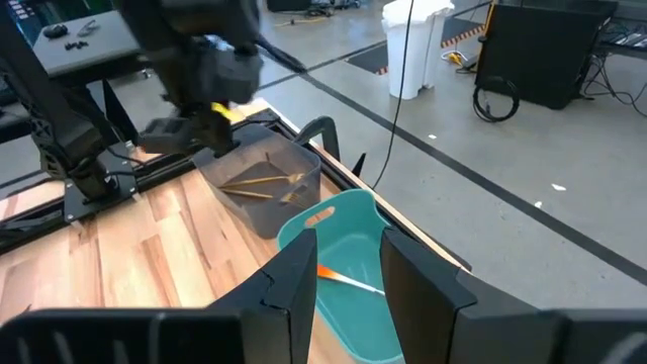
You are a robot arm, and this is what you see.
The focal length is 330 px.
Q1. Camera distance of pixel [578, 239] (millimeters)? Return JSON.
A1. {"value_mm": 1378}

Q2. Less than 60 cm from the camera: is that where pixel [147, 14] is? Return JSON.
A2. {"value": true}

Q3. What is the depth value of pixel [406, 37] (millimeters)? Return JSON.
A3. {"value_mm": 1939}

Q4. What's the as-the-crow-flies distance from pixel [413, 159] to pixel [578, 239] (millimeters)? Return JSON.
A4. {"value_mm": 846}

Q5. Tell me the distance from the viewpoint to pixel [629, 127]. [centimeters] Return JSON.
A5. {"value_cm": 186.2}

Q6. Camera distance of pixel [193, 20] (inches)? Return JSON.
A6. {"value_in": 11.2}

